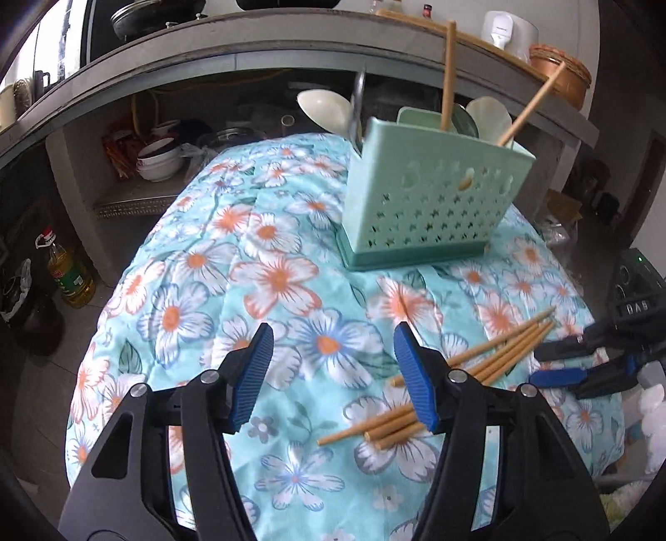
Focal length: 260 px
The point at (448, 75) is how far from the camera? Looks like 11.1 centimeters.
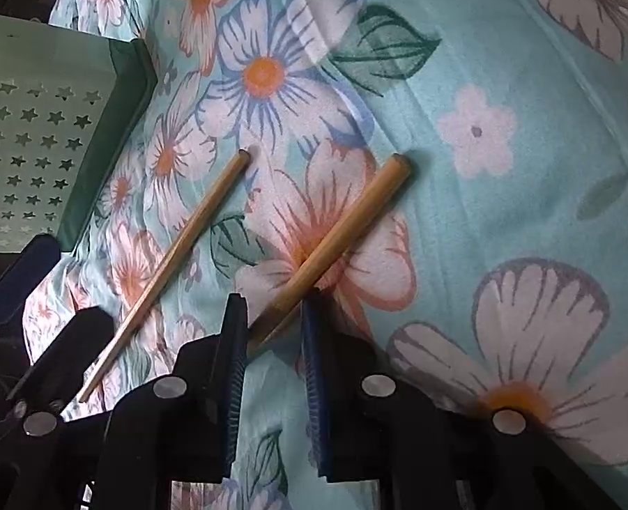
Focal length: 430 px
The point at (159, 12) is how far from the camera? Looks like 18.4 centimeters.
